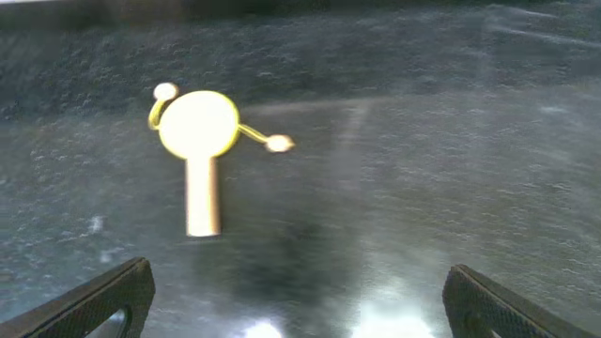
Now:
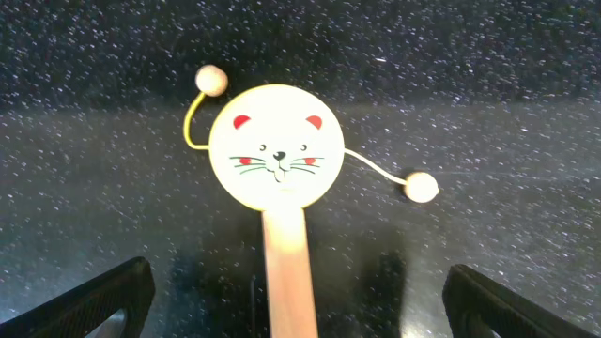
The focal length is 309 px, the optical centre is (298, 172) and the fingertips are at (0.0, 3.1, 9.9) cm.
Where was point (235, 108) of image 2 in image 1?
[175, 103]
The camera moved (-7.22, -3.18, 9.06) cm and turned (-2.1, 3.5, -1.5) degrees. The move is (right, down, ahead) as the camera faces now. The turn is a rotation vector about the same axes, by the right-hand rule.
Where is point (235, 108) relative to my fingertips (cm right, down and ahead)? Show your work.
In image 1: (175, 103)
Lens distortion: small
Corrected for the turn = (175, 103) rotated by (2.1, -3.5, 1.5) degrees = (153, 85)
Disparity in x = 153 - 235 = -82 px
Pixels from centre = 153 - 298 = -145 px
Depth = (focal length * move right - pixels from centre * move ahead) / disparity = (309 * (-7.22) - (-145) * 9.06) / (-82) = (-2230.98 - (-1313.7)) / (-82) = -917.28 / (-82) = 11.2 cm
Right of the camera = (x - centre x) * depth / focal length = (235 - 298) * 11.2 / 309 = -2.3 cm
Down from the camera = (y - centre y) * depth / focal length = (108 - 172) * 11.2 / 309 = -2.3 cm
Offset = (right, down, depth) - fingertips = (-2.3, -2.3, 11.2) - (0.0, 3.1, 9.9) = (-2.3, -5.4, 1.3) cm
Between the fingers? no
